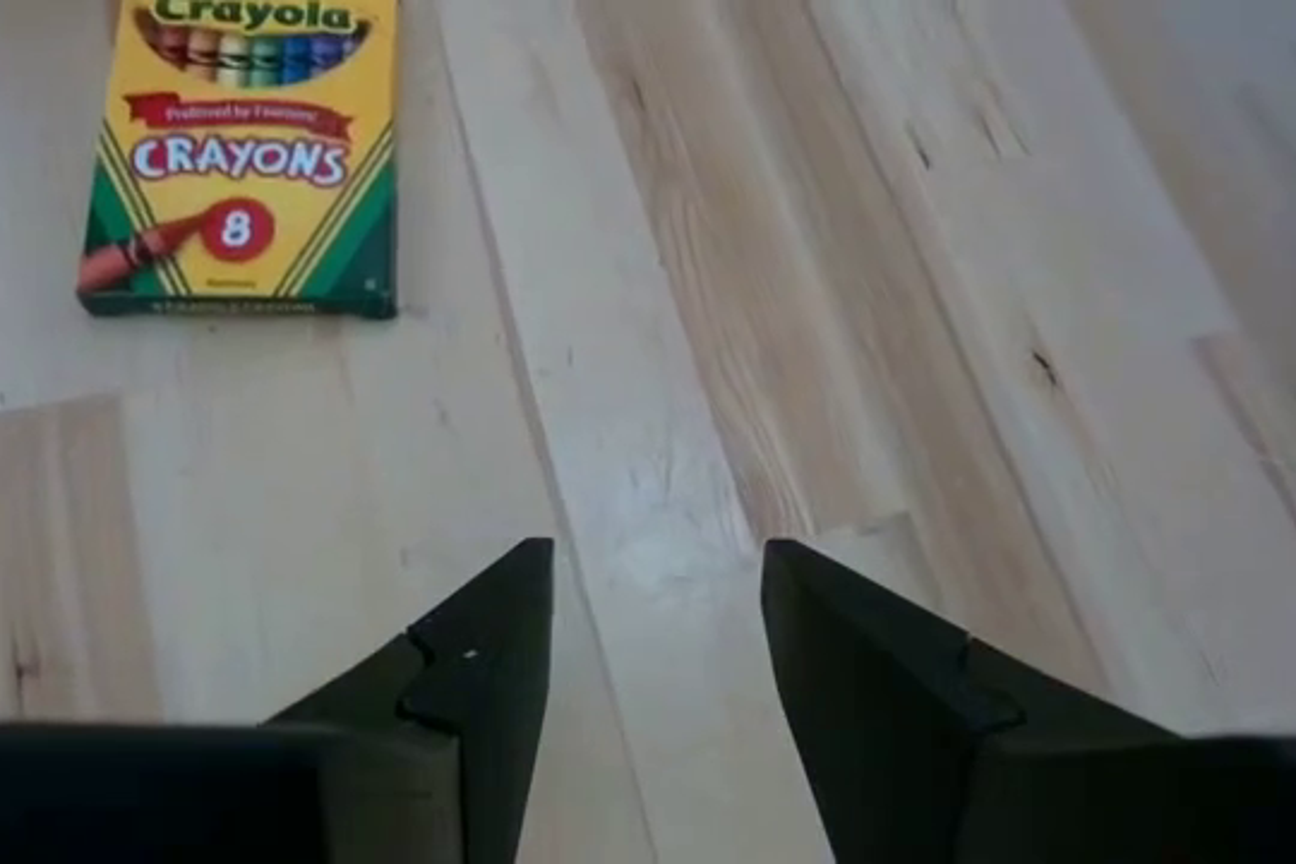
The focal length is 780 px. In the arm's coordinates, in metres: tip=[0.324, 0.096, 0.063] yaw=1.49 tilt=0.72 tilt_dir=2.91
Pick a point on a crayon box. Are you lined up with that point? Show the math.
Crayon box: pixel (241, 202)
Spot straight below the gripper: (591, 629)
Error right in the picture: about -0.088 m
Error up in the picture: about 0.101 m
Picture right, in the arm's axes = (cos(yaw), sin(yaw)) = (cos(1.49), sin(1.49)) = (0.081, 0.997)
Picture up, in the arm's axes = (-sin(yaw), cos(yaw)) = (-0.997, 0.081)
Move = error right * picture right + error up * picture up = -0.088 * (0.081, 0.997) + 0.101 * (-0.997, 0.081) = (-0.108, -0.080) m
Goal = tip + move = (0.324, 0.096) + (-0.108, -0.080) = (0.216, 0.016) m
Length of the move = sqrt((-0.108)^2 + (-0.080)^2) = 0.134 m
Lined up (within 0.02 m)? 0.134 >= 0.02, so no
